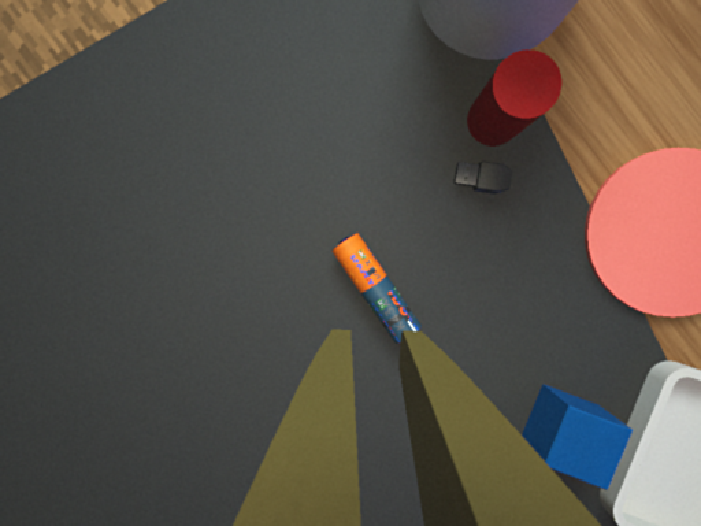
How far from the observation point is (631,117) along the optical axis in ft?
0.752

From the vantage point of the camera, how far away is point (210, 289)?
0.249 m

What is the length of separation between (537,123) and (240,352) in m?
0.222

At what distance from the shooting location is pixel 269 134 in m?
0.242

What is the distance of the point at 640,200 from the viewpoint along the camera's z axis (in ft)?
0.743

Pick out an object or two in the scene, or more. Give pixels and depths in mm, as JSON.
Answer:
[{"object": "block", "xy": [577, 436], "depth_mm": 205}, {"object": "battery", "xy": [375, 286], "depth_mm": 224}, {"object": "coaster", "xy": [649, 233], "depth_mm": 227}, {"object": "cylinder", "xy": [514, 97], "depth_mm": 182}, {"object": "tray", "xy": [667, 455], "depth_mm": 233}]

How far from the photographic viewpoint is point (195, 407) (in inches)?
9.94

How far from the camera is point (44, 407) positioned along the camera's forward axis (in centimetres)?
25.9

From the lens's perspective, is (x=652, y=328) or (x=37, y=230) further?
(x=37, y=230)

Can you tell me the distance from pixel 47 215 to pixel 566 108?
12.59 inches

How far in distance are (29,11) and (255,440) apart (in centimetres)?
130.0

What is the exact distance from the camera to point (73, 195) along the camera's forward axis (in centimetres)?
25.1

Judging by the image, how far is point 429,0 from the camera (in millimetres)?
215

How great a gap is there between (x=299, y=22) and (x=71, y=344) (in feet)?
0.797

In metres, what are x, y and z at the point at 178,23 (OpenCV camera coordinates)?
(-0.103, -0.143, 0.242)

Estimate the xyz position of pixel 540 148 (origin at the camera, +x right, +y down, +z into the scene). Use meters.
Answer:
(0.109, -0.066, 0.232)
